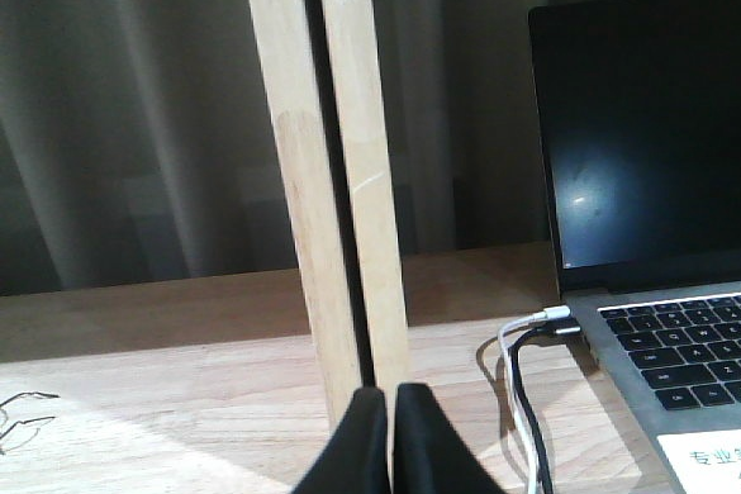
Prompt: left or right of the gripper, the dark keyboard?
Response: Right

